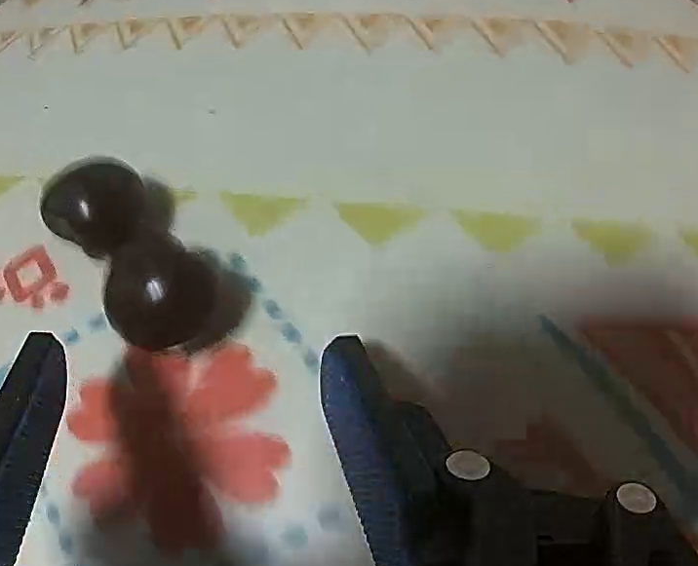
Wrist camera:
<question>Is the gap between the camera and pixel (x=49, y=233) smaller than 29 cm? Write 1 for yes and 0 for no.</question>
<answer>1</answer>
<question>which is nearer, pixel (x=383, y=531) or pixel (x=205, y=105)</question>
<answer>Pixel (x=383, y=531)</answer>
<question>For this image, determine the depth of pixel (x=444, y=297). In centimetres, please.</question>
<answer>About 13.8 cm</answer>
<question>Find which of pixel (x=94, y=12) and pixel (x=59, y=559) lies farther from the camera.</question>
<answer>Pixel (x=94, y=12)</answer>
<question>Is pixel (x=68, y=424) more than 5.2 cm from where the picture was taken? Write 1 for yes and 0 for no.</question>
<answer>1</answer>
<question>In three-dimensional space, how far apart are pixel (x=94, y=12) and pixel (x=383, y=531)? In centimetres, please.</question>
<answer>About 20.4 cm</answer>
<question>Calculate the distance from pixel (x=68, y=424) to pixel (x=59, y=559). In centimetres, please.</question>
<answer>About 3.4 cm</answer>
